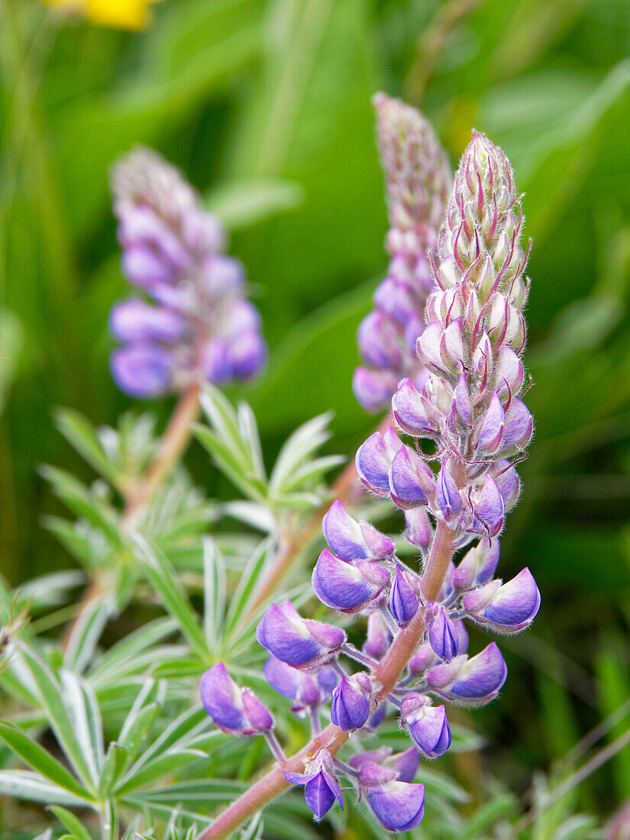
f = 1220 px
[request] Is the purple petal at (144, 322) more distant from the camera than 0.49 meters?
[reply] Nope.
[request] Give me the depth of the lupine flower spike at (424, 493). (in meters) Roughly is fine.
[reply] Around 0.20 meters.
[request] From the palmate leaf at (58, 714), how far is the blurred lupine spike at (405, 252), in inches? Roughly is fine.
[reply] Around 5 inches, point to point.
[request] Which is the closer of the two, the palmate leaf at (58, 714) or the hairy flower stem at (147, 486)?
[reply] Going with the palmate leaf.
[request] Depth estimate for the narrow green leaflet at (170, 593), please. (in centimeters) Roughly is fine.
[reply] It's roughly 26 centimeters from the lens.
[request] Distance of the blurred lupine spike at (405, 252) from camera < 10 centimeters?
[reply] Nope.
